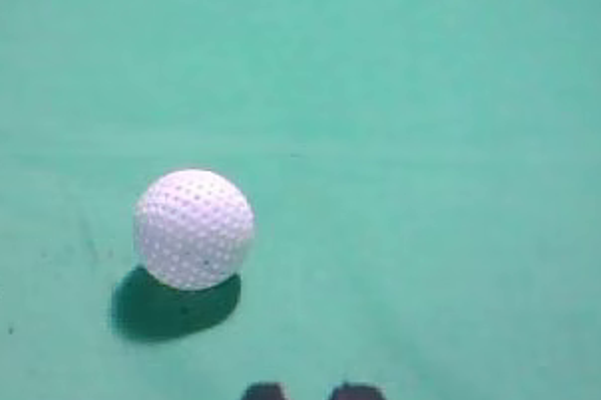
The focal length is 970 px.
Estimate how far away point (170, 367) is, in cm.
30.8
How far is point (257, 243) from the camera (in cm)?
35.2
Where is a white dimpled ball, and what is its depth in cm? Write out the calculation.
Position in the image: (192, 229)
Opposite edges: (132, 231), (253, 231)
Apparent size = 253 - 132 = 121 px
Physical size ≈ 4.0 cm
Distance = focal length · physical size / apparent size = 970 · 4.0 / 121 = 32.1 cm
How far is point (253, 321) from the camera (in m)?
0.322
